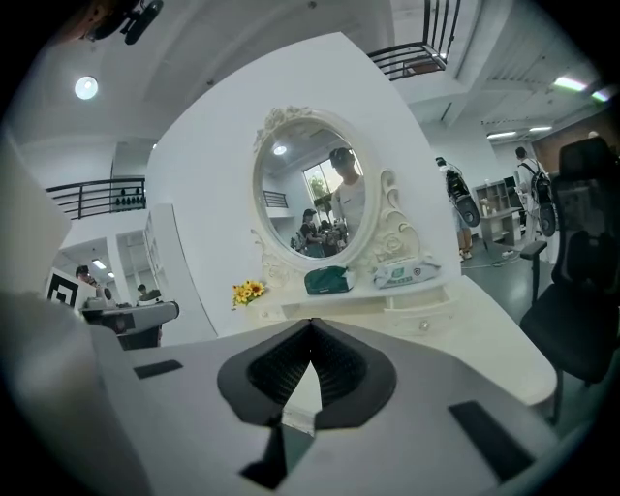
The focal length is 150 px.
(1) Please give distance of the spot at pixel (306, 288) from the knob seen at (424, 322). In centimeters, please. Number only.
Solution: 35.6
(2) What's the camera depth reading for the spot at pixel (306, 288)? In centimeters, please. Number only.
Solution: 49.1
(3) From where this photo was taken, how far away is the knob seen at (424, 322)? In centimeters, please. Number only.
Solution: 24.7
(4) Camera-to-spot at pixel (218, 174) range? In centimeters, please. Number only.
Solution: 73.6
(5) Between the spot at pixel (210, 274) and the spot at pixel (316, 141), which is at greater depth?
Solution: spot at pixel (210, 274)
